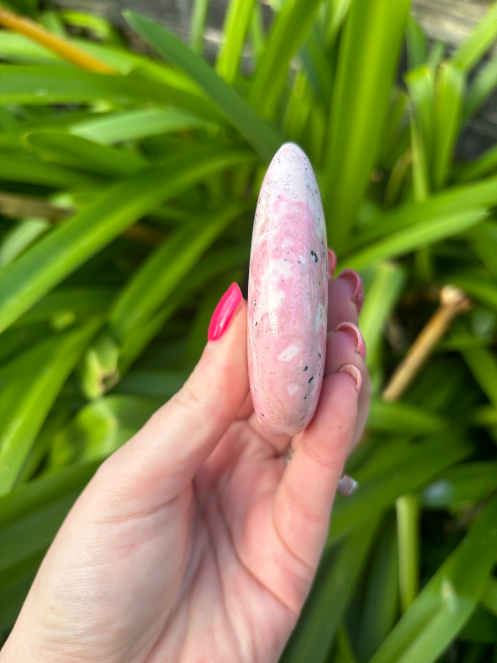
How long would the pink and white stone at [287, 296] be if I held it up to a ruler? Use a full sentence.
The real-world length of the pink and white stone at [287, 296] comes to approximately 8 cm.
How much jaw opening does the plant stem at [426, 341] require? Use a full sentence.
A grasp on the plant stem at [426, 341] requires a jaw opening of about 1 cm.
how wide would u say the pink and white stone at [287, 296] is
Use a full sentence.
The span of the pink and white stone at [287, 296] from edge to edge is 2 cm.
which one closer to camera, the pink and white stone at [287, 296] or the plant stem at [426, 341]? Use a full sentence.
In this photo, of the pink and white stone at [287, 296] and the plant stem at [426, 341], the one closer to the camera is the pink and white stone.
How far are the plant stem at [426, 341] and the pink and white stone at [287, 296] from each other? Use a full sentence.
From the plant stem at [426, 341] to the pink and white stone at [287, 296] it is 15 cm.
